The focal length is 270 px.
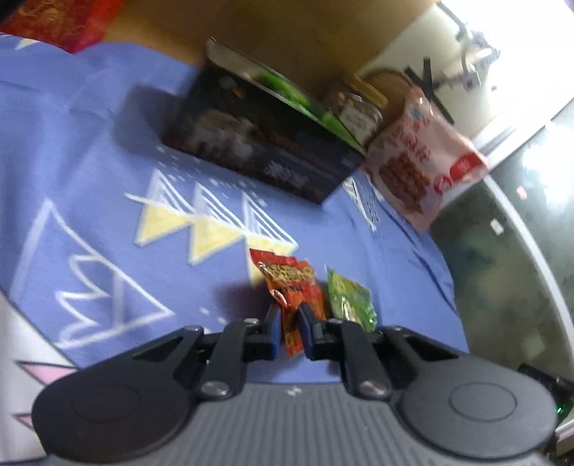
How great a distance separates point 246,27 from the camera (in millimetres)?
310

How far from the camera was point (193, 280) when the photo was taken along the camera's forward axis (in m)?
0.151

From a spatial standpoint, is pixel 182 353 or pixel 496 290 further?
pixel 496 290

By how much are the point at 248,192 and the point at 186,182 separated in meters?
0.063

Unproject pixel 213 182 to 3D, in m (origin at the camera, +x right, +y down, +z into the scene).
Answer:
(-0.067, -0.054, 0.212)

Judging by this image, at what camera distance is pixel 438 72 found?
42.0 centimetres

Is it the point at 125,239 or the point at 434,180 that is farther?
the point at 434,180

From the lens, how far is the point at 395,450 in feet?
0.127

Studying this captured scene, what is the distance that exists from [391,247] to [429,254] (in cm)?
17.1

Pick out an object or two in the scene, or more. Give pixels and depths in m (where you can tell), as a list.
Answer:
- red packet (287, 276): 0.160 m
- green packet (350, 301)

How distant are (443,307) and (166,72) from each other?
58.2 cm

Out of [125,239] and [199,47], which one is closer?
[125,239]

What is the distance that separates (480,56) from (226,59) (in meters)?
0.506

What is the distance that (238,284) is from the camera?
173mm

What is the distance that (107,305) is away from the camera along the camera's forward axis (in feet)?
0.348

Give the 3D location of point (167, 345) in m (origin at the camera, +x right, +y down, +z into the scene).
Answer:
(-0.043, 0.034, 0.079)

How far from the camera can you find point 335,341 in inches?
3.90

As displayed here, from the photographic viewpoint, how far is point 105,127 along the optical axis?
0.154 metres
